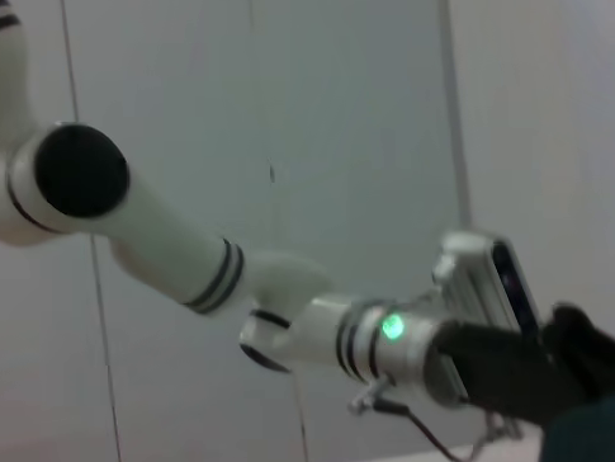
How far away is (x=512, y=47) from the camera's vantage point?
3.842 ft

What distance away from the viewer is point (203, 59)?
1.480 m

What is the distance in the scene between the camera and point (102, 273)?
1502 millimetres

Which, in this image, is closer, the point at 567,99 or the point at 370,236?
the point at 567,99

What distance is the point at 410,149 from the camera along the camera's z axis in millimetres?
1472

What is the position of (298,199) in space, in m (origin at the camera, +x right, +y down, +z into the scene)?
(-0.017, -0.060, 1.484)

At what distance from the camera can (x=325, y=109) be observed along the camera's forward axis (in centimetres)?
147.6

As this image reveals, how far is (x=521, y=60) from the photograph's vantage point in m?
1.145

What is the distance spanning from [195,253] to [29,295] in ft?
3.585

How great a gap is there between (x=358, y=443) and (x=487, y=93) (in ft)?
2.330

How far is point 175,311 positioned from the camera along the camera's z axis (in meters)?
1.503

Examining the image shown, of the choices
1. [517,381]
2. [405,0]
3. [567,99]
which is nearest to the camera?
[517,381]

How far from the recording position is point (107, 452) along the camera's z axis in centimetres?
151.1

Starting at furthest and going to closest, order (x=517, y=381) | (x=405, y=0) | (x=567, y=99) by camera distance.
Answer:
(x=405, y=0) > (x=567, y=99) > (x=517, y=381)

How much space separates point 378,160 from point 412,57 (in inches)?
8.07

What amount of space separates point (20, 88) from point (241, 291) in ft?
0.643

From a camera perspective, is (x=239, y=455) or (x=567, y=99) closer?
(x=567, y=99)

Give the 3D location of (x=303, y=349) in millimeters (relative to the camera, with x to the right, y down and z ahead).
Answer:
(-3, 82, 529)

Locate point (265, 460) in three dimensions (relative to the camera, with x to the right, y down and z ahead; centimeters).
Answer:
(-8.2, 44.9, 151.2)

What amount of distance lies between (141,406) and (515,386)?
4.071 feet

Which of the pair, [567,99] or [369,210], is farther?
[369,210]

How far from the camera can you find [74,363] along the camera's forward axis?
1.505 metres

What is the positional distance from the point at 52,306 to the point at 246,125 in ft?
1.702
